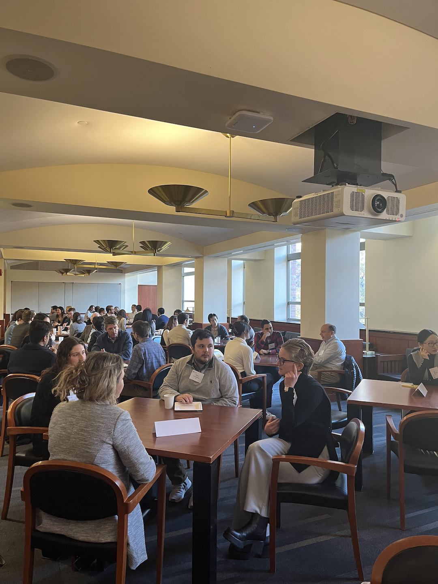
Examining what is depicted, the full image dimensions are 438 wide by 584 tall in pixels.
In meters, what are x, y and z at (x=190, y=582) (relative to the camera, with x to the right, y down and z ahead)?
(-0.14, 1.44, 2.04)

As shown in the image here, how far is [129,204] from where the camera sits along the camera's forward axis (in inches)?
196

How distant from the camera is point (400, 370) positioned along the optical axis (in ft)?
21.8

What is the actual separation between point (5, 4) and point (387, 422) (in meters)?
3.19

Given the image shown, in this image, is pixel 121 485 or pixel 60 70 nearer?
pixel 121 485

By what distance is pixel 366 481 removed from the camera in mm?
3223

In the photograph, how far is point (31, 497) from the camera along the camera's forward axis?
1.63 m

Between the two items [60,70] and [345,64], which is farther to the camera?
[345,64]

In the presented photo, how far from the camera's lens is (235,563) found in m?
2.19

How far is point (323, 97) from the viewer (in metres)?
2.27

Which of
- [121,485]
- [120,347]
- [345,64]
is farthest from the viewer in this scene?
[120,347]

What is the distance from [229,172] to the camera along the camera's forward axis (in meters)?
4.15

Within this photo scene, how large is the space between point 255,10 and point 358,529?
3004mm

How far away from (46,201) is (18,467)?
2737 mm

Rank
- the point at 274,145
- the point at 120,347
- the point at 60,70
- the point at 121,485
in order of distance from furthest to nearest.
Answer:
the point at 120,347, the point at 274,145, the point at 60,70, the point at 121,485

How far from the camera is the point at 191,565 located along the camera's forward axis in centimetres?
214

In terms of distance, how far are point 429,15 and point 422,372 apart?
271cm

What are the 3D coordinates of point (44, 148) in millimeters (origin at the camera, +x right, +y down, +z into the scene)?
(-1713, -1407, 4031)

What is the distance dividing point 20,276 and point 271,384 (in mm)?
12385

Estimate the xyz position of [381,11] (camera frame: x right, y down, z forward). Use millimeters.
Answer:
(942, -1629, 2389)

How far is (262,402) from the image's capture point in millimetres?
4629

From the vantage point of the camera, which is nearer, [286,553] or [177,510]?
[286,553]

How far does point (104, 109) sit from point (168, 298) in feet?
37.9
